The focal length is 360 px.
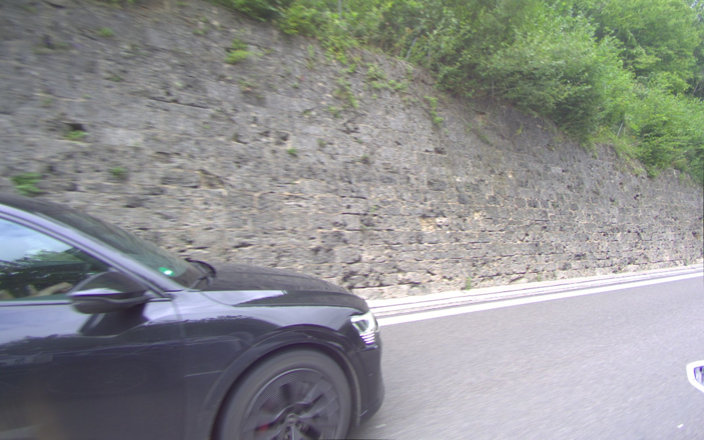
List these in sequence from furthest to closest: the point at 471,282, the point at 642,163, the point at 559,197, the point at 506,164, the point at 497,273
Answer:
the point at 642,163, the point at 559,197, the point at 506,164, the point at 497,273, the point at 471,282

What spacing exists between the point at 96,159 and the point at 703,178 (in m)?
25.0

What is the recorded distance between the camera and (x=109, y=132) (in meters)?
4.99

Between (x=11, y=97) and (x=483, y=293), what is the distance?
811 cm

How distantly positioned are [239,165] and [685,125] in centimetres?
2065

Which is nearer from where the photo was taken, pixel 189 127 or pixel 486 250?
pixel 189 127

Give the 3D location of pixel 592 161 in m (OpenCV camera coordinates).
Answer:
(7.97, -1.96, 12.11)

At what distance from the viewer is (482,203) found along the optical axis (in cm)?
870

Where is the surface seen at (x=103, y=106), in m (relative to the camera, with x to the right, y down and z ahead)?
(-3.50, -1.56, 5.03)

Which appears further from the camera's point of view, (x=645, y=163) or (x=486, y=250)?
(x=645, y=163)

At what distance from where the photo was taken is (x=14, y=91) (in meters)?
4.55

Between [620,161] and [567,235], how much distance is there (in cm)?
525

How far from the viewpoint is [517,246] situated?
8.94 m

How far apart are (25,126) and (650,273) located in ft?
48.7

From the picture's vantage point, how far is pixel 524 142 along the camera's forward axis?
10.1 meters

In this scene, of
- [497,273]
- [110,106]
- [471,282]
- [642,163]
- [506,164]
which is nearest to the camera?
[110,106]

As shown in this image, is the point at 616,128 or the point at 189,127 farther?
the point at 616,128

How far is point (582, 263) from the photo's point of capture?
34.1 ft

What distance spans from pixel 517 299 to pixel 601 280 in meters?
4.14

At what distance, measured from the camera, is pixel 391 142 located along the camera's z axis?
7.58 m

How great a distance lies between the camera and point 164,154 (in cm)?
530

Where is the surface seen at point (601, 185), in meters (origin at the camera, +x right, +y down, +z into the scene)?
(8.23, -1.18, 12.02)

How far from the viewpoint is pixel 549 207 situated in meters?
10.1
